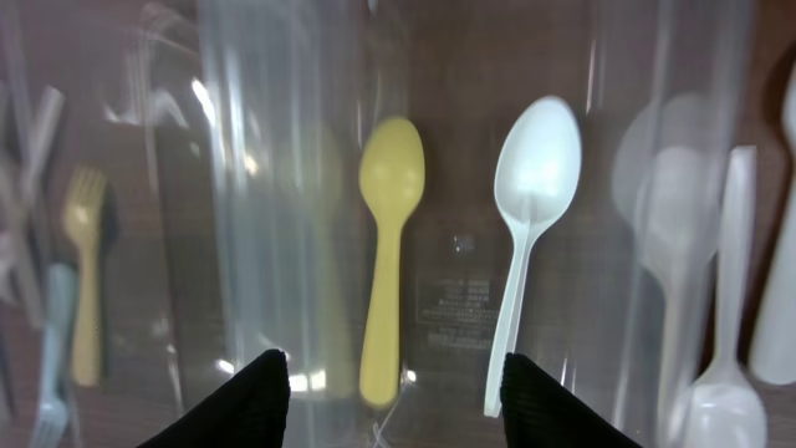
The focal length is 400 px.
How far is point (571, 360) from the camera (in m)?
0.212
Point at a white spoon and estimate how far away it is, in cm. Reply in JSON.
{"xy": [537, 173], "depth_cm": 18.4}
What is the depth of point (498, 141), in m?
0.200
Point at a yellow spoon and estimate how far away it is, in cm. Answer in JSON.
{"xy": [393, 166], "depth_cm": 19.8}
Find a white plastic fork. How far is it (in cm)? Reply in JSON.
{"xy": [62, 279], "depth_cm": 27.4}
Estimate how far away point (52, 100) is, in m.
0.254
